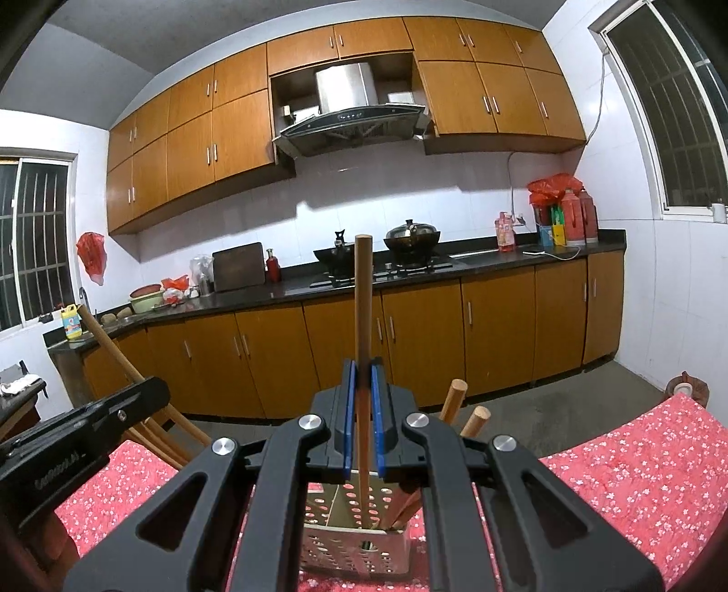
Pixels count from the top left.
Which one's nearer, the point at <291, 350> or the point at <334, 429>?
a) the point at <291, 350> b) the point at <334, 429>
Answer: b)
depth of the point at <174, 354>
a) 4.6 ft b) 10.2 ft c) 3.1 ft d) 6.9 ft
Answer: a)
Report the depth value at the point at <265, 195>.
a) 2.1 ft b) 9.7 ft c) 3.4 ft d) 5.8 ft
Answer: d)
